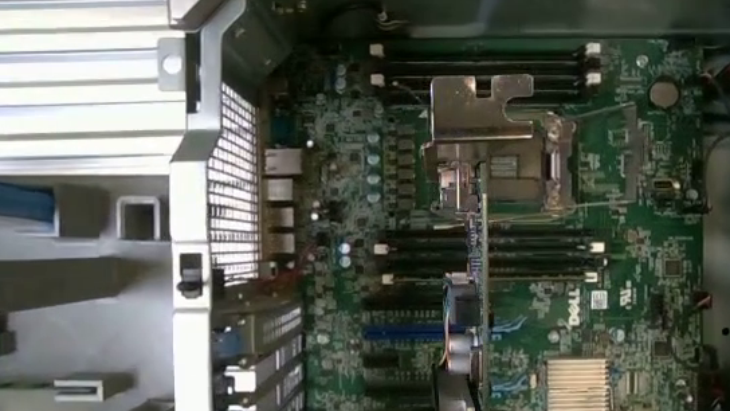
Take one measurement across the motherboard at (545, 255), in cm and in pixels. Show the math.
True size ≈ 29.8 cm
Opposite edges: (273, 255), (701, 255)
Size in the image = 701 - 273 = 428 px
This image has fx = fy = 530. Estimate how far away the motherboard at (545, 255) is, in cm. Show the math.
Distance from the camera = focal length × true size / size in the image = 530 × 29.8 / 428 = 36.9 cm
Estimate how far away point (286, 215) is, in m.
0.358
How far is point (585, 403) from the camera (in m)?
0.369
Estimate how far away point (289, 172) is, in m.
0.343
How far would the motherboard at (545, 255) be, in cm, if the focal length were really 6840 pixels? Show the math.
Distance from the camera = focal length × true size / size in the image = 6840 × 29.8 / 428 = 476.2 cm
